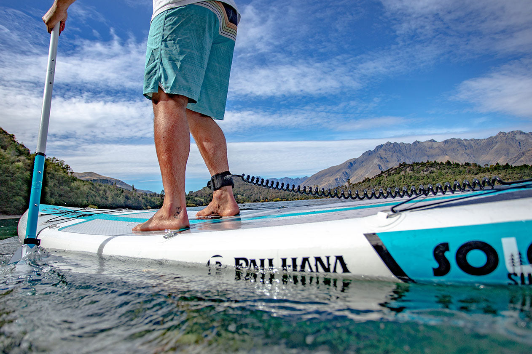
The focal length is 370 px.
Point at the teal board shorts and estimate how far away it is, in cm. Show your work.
Pixel: (193, 54)
Edge pixels: (190, 110), (195, 3)
Size in the image = sqrt((195 - 190)**2 + (110 - 3)**2) = 107 px
Real size ~ 38.0 cm
Distance from the camera = focal length * real size / size in the image = 370 * 38.0 / 107 = 131.4 cm
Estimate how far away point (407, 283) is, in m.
0.797
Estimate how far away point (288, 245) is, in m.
0.928
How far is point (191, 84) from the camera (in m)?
1.321
